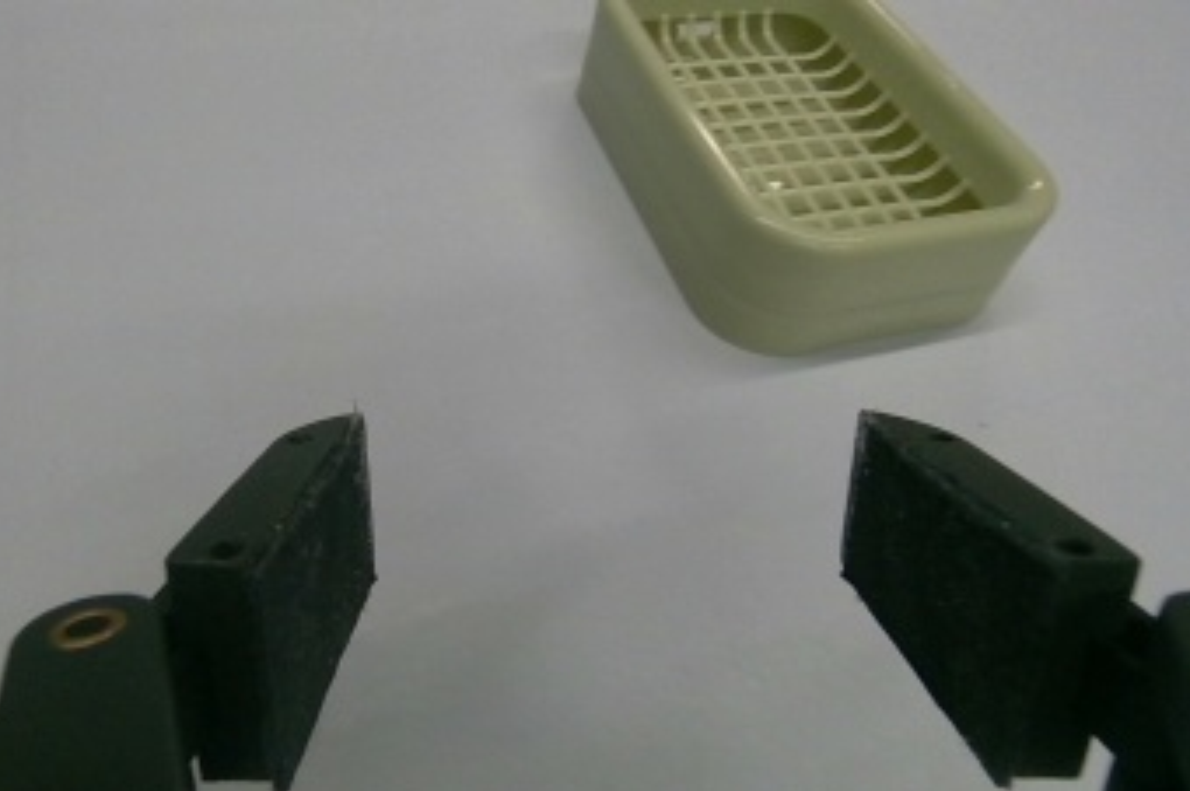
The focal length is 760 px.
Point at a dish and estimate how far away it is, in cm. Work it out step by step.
Location: (820, 166)
Opposite edges: (617, 178), (1051, 178)
Apparent size = 1051 - 617 = 434 px
Physical size ≈ 10.4 cm
Distance from the camera = focal length · physical size / apparent size = 760 · 10.4 / 434 = 18.2 cm
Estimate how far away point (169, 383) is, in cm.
16.0
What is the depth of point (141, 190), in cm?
19.2
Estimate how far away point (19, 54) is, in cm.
22.1
